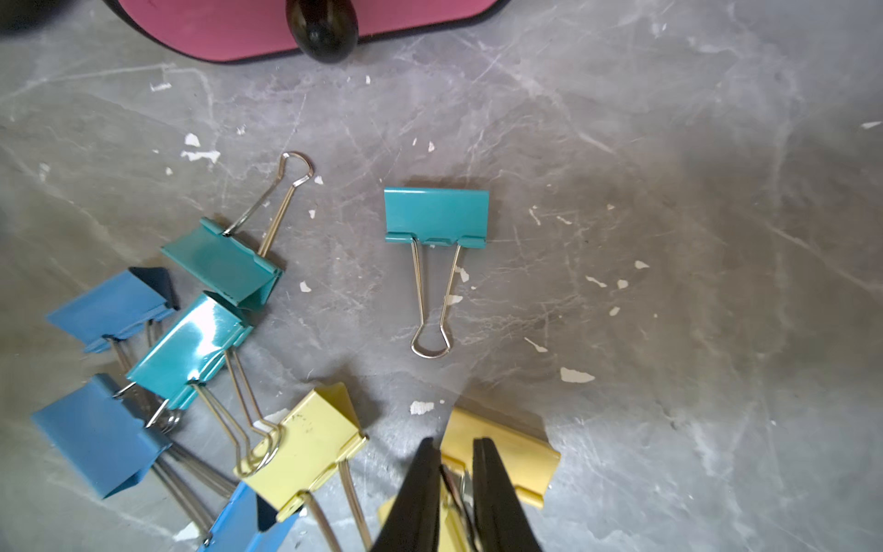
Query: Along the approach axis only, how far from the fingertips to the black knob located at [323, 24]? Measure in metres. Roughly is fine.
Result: 0.11 m
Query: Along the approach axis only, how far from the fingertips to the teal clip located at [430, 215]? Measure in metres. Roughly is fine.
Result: 0.09 m
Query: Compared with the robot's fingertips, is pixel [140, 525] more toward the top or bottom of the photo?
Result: bottom
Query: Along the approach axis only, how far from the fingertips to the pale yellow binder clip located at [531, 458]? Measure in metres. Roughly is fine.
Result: 0.03 m
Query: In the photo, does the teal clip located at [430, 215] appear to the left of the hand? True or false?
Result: true
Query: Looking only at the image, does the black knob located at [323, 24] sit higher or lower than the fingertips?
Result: higher
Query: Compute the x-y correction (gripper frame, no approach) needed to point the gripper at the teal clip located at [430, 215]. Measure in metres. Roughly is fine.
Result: left: 0.01 m, up: 0.05 m
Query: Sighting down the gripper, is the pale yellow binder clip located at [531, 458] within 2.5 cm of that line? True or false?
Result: false
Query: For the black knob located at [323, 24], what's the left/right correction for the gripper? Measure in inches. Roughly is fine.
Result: left: 2 in
